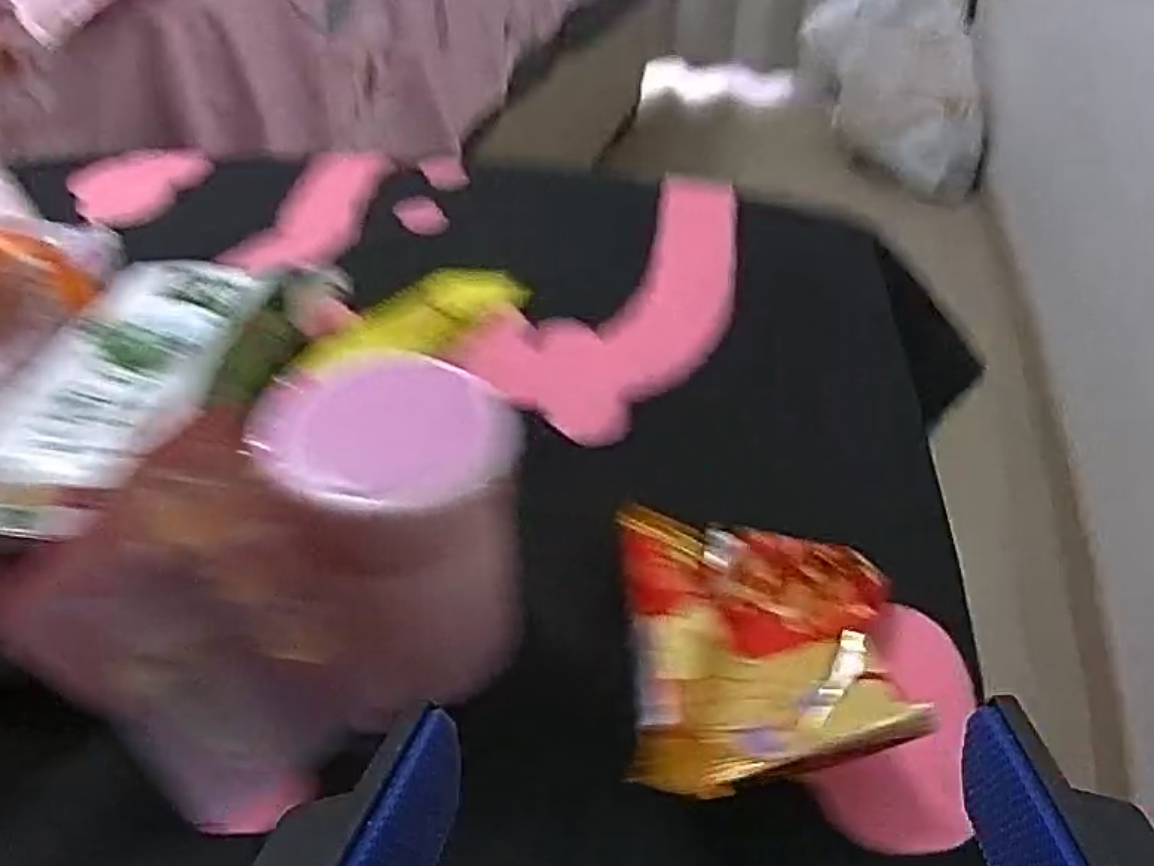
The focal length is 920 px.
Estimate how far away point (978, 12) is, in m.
1.847
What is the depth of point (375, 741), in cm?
19.4
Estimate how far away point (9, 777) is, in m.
0.163
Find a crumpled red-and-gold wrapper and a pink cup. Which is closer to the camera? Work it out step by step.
Crumpled red-and-gold wrapper: at (758, 654), depth ≈ 19.7 cm
Pink cup: at (394, 513), depth ≈ 16.3 cm
Comparison: 16.3 < 19.7
Closer: pink cup
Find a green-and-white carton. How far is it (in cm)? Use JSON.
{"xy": [141, 394], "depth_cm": 20.6}
